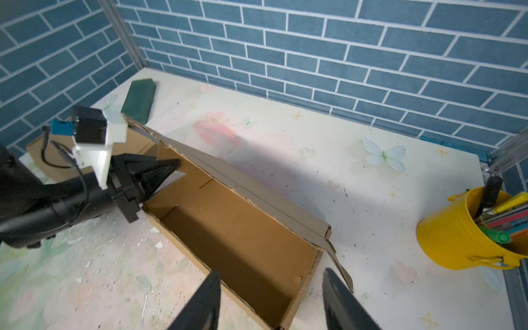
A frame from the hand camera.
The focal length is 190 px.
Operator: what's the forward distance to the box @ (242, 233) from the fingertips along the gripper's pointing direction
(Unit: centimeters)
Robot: Around 21.4 cm forward.
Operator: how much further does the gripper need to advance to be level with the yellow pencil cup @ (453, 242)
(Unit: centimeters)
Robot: Something like 15.0 cm.
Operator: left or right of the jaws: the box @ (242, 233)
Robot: That's left.
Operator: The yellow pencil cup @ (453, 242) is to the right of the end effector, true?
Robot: yes
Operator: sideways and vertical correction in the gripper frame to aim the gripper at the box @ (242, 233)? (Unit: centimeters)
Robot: The gripper should go 4.6 cm left and 17.5 cm down.
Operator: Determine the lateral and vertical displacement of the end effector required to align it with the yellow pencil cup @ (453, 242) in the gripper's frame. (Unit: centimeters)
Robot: You'd move 29.4 cm right and 13.5 cm down.
